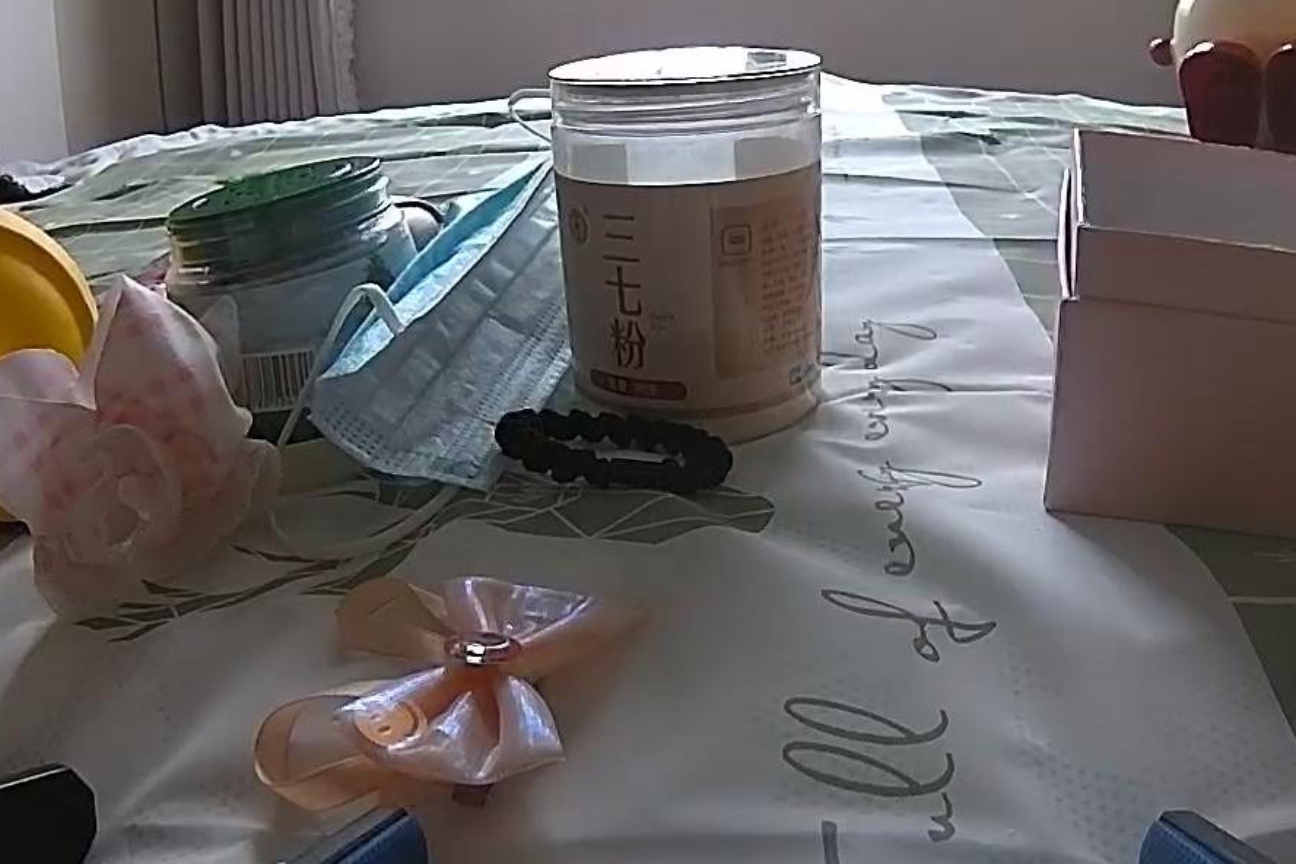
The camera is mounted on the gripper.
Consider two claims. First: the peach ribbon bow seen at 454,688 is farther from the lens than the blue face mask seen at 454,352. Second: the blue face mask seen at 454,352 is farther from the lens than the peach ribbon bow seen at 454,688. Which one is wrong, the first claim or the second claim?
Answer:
The first claim
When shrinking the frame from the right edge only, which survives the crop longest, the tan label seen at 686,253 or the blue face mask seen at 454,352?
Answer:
The blue face mask
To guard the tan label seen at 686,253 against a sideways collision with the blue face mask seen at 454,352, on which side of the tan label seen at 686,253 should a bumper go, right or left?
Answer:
Left
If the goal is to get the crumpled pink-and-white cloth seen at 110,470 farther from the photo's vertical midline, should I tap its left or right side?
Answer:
Right
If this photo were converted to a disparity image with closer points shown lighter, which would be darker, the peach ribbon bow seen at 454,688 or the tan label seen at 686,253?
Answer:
The tan label
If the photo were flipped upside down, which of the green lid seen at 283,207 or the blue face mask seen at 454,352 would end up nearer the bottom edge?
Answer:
The green lid
